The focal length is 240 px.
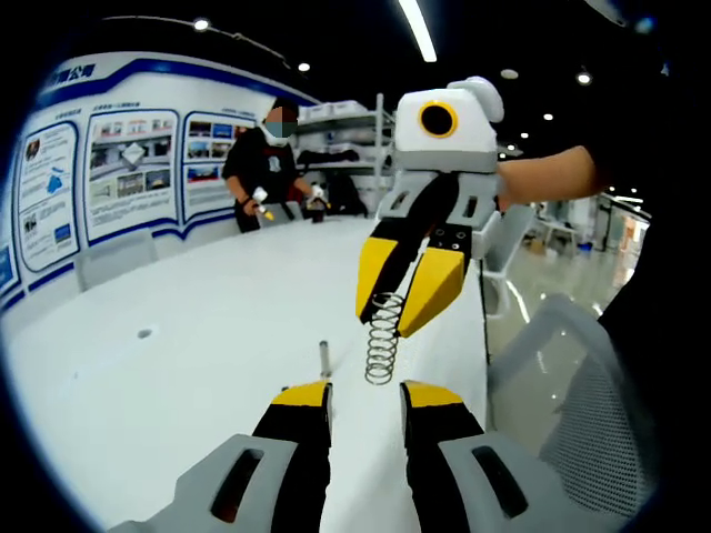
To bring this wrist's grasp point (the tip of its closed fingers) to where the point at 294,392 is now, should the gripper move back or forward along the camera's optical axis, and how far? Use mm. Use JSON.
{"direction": "back", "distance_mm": 26}

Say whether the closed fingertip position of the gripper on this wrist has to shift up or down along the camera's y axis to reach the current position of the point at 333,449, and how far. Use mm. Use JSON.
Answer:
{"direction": "down", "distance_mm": 133}

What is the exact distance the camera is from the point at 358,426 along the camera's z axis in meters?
0.232

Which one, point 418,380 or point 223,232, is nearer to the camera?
point 418,380

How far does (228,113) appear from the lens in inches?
70.69

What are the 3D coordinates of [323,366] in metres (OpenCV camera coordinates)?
(-0.052, 0.130, 0.303)

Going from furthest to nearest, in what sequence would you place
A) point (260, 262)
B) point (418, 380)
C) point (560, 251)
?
point (560, 251), point (260, 262), point (418, 380)

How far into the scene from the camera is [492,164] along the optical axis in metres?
0.138

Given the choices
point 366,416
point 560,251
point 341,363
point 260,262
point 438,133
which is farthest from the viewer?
point 560,251

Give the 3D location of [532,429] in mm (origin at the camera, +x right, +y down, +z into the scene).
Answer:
(204, 187, 177)

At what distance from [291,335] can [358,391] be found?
0.167 metres

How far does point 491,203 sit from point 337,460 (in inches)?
10.63

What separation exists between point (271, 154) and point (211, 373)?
1.427 metres

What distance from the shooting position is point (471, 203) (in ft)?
0.455

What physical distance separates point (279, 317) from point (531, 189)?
468 millimetres

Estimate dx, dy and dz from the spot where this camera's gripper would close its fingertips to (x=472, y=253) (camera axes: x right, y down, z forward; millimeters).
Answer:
(62, -69, 13)

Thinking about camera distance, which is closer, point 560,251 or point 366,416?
point 366,416

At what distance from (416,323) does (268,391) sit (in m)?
0.262

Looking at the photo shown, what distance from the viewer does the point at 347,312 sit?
0.482m

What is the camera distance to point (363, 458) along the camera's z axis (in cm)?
19.2

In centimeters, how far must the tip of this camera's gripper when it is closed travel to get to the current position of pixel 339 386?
20.4

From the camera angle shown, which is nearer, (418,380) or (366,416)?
(366,416)

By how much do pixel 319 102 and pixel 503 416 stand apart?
13.888 feet

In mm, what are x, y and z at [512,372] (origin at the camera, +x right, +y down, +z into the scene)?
(218, 145, 268)

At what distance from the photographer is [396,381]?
1.001 feet

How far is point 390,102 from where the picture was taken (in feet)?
12.095

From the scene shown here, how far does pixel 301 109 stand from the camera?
7.654 ft
